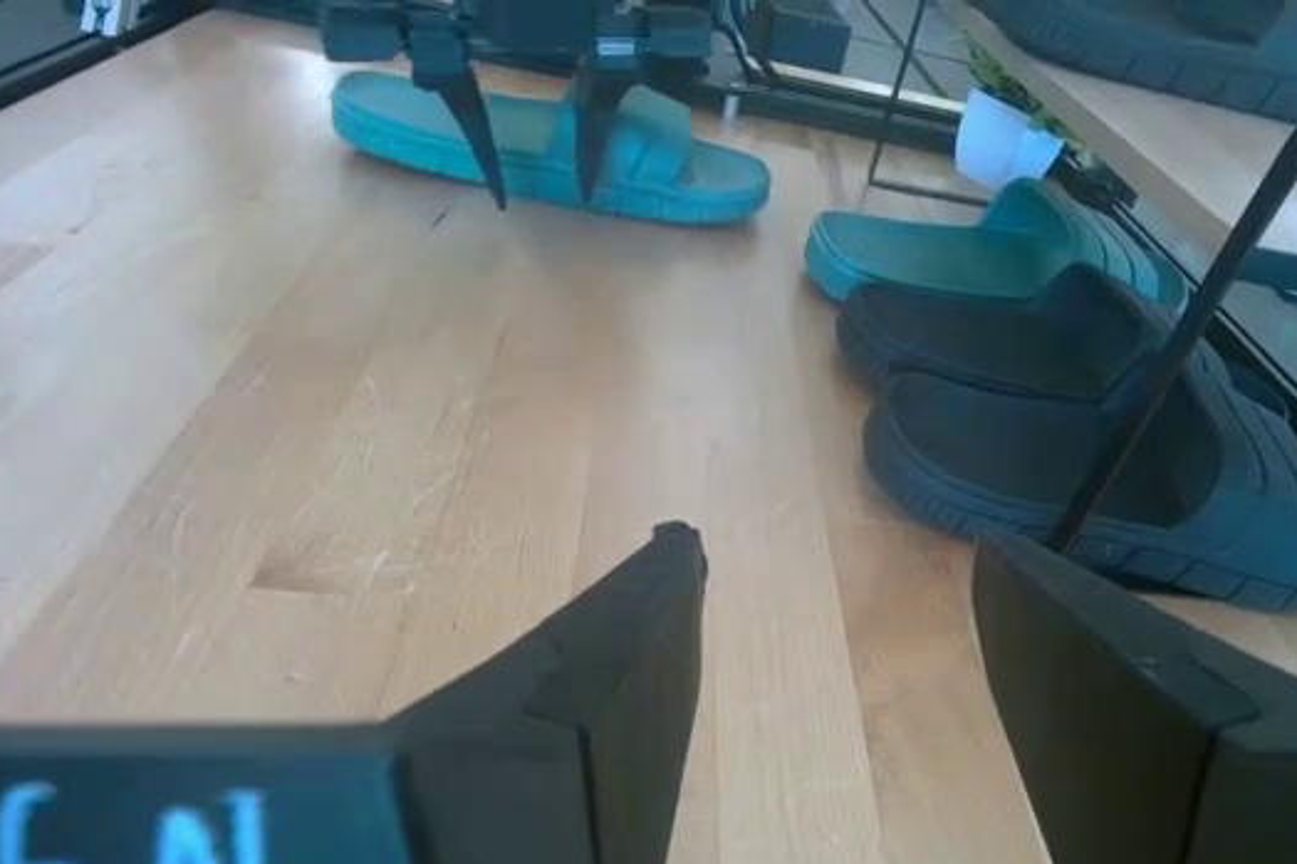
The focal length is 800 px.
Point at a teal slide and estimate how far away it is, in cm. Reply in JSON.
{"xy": [998, 258], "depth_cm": 48.7}
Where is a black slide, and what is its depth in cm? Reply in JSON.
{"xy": [1290, 60], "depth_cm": 38.7}
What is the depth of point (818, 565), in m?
0.31
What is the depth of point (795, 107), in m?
0.70
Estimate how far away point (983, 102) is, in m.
0.65
